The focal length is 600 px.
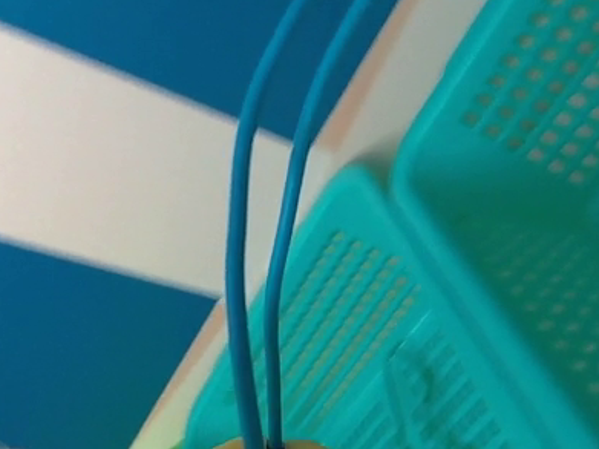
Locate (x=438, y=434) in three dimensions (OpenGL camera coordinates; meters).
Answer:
(0.085, -0.128, -0.365)

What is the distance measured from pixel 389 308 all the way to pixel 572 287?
0.531ft

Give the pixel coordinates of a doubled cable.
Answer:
(230, 272)

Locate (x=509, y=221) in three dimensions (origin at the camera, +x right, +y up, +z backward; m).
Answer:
(0.103, 0.001, -0.301)

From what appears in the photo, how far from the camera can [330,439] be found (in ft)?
1.484

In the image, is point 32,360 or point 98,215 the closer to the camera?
point 98,215

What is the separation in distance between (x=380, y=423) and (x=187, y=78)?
0.261m

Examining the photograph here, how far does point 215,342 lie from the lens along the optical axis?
0.441 m

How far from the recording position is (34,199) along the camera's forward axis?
34.4 cm

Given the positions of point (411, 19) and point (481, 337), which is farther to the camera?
point (411, 19)

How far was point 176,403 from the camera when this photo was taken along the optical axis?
472mm

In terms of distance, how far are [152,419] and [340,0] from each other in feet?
1.135

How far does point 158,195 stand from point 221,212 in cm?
4.1

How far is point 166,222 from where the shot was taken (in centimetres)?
37.2

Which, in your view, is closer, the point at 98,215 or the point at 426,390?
the point at 98,215

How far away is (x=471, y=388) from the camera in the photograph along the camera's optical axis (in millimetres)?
355

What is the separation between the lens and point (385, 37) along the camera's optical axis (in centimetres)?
33.4

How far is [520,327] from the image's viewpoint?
0.223m
